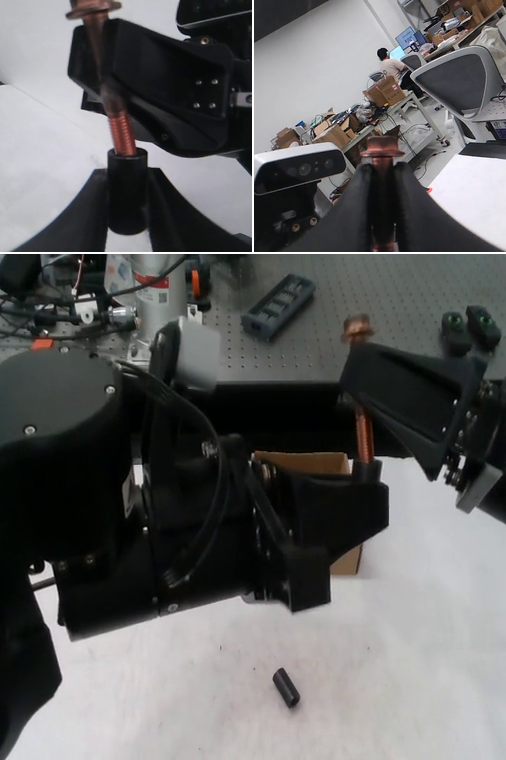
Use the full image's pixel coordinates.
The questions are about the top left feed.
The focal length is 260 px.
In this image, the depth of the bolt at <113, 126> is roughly 0.106 m.
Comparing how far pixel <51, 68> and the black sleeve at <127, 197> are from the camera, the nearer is the black sleeve at <127, 197>.
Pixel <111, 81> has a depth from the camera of 0.099 m.
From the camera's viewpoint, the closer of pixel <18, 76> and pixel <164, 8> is pixel <164, 8>.
